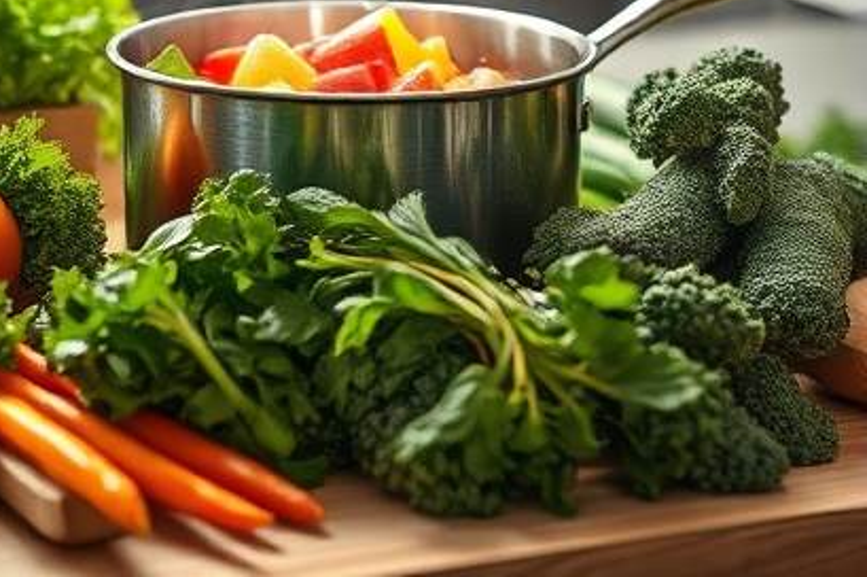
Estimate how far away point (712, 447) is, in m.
1.293
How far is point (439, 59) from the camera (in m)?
1.487
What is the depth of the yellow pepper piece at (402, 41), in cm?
149.2
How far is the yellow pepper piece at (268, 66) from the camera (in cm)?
145.7
